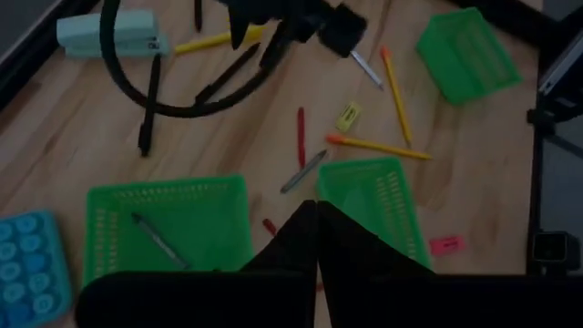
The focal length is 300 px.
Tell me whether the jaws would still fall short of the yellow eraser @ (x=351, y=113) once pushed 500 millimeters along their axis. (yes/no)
no
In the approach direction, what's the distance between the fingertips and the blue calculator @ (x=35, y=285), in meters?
0.122 meters
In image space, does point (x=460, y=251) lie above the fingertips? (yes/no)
no
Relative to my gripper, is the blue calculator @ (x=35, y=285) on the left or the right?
left
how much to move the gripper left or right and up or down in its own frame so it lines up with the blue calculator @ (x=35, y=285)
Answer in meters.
left by 0.253 meters; down by 0.143 meters
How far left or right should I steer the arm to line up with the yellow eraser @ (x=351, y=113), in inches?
right by 3.0 inches
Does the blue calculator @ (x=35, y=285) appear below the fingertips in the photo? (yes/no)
yes
